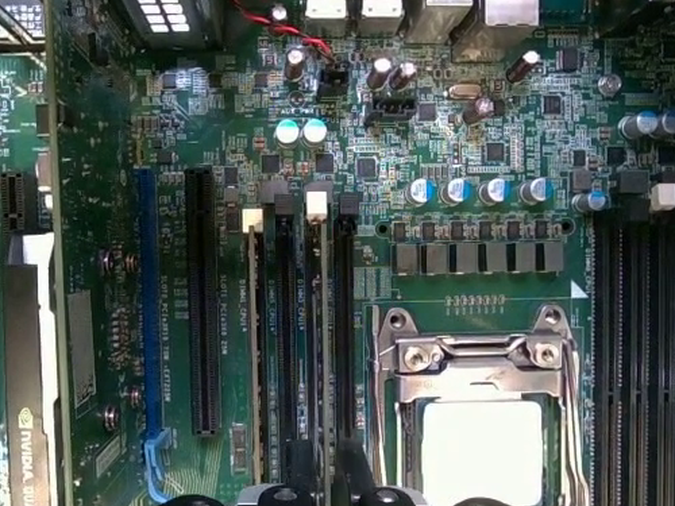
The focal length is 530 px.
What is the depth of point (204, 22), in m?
0.166
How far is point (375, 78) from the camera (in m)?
0.178
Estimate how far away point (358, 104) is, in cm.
18.5
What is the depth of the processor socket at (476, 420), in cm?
19.3
